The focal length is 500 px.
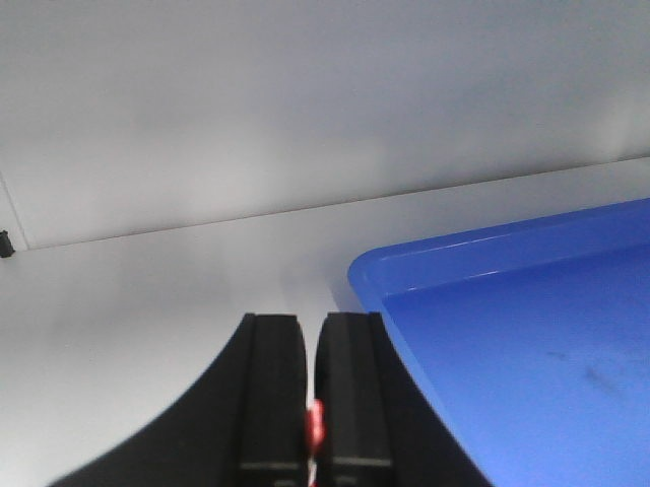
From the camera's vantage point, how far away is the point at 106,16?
0.397m

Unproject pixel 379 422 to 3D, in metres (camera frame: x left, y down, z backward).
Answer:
(-0.010, 0.031, -0.077)

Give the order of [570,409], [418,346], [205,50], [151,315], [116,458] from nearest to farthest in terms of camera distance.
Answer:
[116,458], [570,409], [418,346], [151,315], [205,50]

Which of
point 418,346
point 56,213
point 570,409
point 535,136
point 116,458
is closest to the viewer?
point 116,458

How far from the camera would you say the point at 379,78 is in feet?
1.553

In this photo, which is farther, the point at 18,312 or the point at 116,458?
the point at 18,312

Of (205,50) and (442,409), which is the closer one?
(442,409)

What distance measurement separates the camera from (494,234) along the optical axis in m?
0.395

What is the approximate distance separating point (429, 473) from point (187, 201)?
1.454 ft

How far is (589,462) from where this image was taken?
25.6 centimetres

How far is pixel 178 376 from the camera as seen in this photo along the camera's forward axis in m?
0.321

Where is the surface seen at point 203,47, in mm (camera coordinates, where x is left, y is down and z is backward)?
(91, -146, -424)

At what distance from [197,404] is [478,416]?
0.807 ft

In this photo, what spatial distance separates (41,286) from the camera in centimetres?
41.2

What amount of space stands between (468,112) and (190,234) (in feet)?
0.990

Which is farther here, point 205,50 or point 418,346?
point 205,50

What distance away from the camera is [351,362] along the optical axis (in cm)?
9.3

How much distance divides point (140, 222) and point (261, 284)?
0.156 meters

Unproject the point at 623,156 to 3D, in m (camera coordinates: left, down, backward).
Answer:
(-0.357, -0.075, -0.585)

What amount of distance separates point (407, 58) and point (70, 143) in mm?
309

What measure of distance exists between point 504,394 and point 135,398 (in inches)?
8.62

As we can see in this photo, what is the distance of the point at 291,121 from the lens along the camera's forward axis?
47.3cm

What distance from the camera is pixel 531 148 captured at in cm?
55.2
